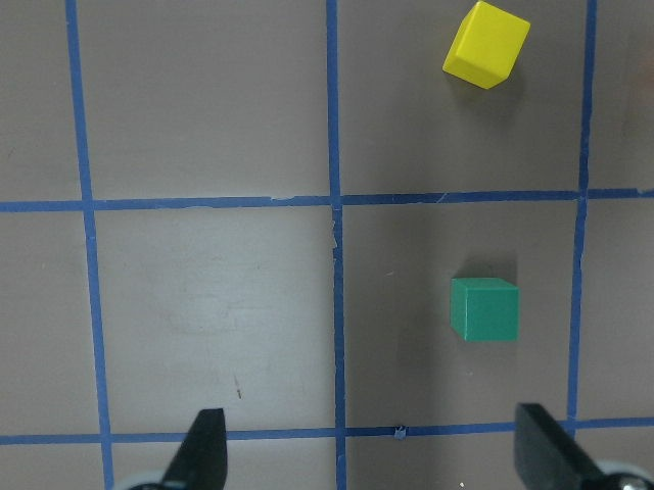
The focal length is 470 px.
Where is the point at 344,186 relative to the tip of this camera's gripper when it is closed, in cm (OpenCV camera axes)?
(0.1, -11.5, 29.8)

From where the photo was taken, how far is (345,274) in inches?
18.46

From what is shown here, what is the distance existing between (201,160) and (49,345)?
242 mm

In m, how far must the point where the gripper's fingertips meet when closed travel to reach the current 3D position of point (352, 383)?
0.334

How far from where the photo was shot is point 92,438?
0.486 m

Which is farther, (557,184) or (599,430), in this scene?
(599,430)

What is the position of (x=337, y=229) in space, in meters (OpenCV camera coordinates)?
(0.006, -0.015, 0.463)

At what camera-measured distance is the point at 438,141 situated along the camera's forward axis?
17.88 inches

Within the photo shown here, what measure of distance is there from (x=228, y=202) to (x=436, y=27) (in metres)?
0.257

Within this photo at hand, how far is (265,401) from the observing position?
1.588 ft

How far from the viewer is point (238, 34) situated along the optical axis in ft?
1.438

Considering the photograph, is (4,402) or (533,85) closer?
(533,85)

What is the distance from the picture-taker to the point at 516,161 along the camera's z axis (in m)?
0.458

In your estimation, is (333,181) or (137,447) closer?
(333,181)

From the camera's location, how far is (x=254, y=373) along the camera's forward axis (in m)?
0.480

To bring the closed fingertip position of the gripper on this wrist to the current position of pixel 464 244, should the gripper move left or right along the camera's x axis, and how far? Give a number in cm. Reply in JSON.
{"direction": "right", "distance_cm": 11.9}

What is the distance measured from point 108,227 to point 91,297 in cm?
7.3

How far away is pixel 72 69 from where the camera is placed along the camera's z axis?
44.0cm

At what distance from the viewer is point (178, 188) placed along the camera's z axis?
0.455 m

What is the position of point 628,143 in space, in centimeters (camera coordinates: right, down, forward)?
(28.9, -9.8, 45.8)

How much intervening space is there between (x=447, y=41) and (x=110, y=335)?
43.4 cm

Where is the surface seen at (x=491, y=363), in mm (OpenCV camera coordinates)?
(163, 123, 483)

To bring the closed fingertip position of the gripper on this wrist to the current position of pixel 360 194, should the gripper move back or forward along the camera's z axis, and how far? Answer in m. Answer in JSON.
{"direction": "forward", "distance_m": 0.299}

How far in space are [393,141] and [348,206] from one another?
7.6 cm

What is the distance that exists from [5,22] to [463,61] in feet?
1.369
